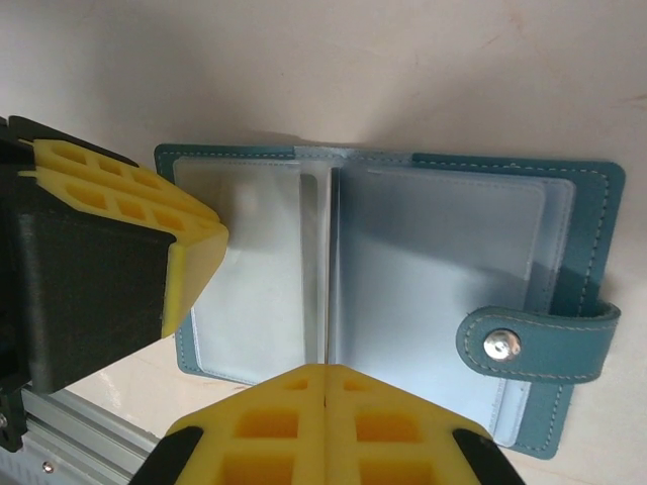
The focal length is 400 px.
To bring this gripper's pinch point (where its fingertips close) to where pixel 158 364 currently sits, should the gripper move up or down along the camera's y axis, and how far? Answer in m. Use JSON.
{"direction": "down", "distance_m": 0.034}

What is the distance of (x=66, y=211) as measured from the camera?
0.091 m

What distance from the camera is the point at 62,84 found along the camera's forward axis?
0.182m

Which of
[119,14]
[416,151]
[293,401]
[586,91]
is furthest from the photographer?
[119,14]

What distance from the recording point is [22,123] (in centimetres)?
11.9

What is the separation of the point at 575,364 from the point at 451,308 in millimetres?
39

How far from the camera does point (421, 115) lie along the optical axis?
127 mm

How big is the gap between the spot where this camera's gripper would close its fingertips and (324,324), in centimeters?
6.1

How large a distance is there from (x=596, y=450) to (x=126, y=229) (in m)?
0.168

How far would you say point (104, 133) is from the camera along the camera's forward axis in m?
0.181

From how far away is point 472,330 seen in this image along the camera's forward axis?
12.1 cm

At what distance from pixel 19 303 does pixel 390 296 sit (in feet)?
0.360

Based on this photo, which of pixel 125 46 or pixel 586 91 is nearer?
pixel 586 91

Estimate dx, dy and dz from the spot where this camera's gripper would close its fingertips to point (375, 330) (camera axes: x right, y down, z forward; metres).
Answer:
(0.019, 0.000, 0.056)

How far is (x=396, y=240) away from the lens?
13.7 cm

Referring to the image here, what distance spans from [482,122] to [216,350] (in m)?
0.148

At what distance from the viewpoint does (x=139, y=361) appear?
225 mm

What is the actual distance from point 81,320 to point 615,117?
15.3 centimetres

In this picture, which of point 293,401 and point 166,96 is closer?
point 293,401

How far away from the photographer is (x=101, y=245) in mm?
96

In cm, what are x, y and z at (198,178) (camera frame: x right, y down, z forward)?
(-4.9, -2.6, 15.9)

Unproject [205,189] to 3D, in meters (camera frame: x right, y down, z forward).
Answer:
(-0.046, -0.021, 0.159)

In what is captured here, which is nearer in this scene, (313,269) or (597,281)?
(597,281)

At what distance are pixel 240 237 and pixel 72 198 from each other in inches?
2.74

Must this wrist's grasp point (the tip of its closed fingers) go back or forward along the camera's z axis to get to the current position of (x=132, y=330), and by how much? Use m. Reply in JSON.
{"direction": "forward", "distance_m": 0.020}

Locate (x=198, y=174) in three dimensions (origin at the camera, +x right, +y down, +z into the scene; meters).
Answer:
(-0.049, -0.027, 0.159)

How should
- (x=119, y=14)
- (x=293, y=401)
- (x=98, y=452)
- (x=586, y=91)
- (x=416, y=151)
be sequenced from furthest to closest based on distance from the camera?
(x=98, y=452)
(x=119, y=14)
(x=416, y=151)
(x=586, y=91)
(x=293, y=401)
